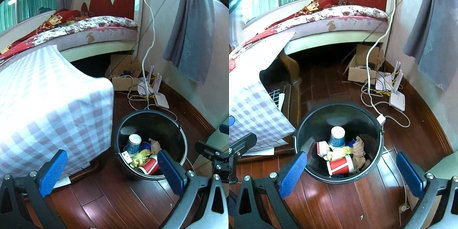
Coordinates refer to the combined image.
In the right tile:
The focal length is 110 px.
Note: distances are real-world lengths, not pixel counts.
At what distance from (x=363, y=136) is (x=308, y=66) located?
88.3cm

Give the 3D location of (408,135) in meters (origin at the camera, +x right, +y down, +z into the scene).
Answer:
(0.360, 0.114, 0.514)

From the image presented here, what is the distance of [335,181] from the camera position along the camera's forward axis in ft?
0.670

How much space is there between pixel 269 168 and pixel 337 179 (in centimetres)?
46.8

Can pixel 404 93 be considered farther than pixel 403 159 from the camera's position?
Yes

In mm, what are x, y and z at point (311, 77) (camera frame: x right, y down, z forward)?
(-262, -304, 833)

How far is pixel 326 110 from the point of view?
0.347 m

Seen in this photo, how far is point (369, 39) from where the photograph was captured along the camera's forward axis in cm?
68.0

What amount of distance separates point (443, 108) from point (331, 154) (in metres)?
0.637

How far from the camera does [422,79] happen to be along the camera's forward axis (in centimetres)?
53.2

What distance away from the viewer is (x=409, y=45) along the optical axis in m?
0.374

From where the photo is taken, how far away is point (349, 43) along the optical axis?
817mm

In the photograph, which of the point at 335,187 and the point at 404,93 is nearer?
the point at 335,187

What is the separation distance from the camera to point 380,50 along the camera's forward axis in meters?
0.760

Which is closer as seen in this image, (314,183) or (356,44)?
(314,183)

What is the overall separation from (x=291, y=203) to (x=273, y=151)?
266 mm

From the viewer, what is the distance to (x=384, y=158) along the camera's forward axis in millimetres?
457
